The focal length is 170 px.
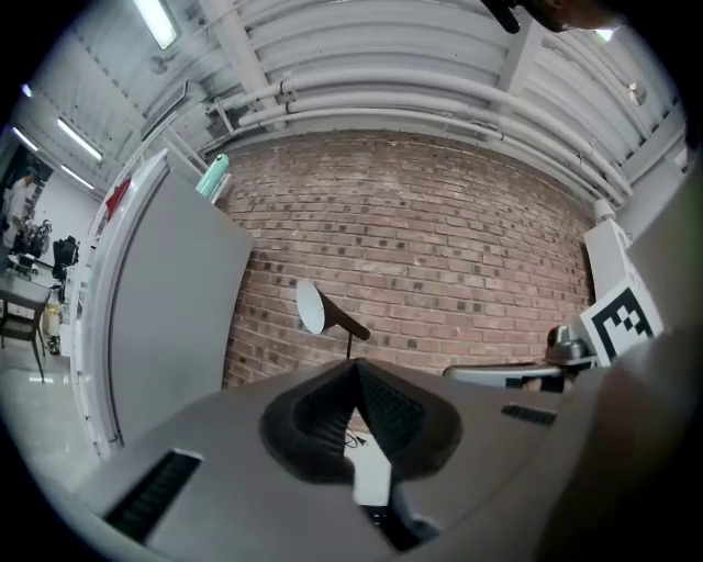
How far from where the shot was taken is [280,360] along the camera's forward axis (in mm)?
644

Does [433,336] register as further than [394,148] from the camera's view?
No

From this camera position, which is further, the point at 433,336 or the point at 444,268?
the point at 444,268

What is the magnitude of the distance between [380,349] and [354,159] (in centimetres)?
106.7

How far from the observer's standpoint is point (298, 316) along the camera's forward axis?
68.7cm

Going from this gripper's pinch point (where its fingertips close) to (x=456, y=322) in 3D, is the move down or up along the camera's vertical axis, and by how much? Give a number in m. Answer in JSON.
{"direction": "down", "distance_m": 0.117}

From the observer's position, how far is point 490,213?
0.714m

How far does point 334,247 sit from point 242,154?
1370mm

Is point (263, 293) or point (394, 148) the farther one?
point (394, 148)

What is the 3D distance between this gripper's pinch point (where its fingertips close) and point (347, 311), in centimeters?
56.7

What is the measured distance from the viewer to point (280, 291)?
2.381 ft

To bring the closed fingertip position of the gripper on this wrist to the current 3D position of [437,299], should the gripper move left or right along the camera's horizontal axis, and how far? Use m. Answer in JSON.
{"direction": "right", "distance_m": 0.346}

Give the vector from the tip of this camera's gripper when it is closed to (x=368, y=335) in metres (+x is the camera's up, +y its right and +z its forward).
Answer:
(-0.146, 0.051, 0.477)

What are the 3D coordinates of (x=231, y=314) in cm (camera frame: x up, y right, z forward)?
(-15.0, -53.8, 63.7)

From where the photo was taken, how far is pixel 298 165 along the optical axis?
94.2 cm

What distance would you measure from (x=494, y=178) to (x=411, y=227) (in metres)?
0.767

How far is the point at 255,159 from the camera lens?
1.037m

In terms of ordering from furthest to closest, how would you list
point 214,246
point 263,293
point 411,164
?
point 411,164 → point 263,293 → point 214,246

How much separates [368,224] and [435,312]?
49.5 centimetres

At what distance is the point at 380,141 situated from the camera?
3.066 ft

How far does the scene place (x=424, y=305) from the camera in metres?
0.643

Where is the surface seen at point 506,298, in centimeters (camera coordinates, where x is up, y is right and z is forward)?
(-7.9, 71.3, 60.2)

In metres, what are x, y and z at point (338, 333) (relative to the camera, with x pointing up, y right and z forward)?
(-0.212, -0.054, 0.653)

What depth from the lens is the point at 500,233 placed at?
2.235 ft

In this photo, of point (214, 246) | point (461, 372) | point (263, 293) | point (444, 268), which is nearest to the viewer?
point (461, 372)

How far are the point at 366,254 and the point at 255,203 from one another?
774 millimetres

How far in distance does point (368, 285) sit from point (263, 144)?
1.528 m
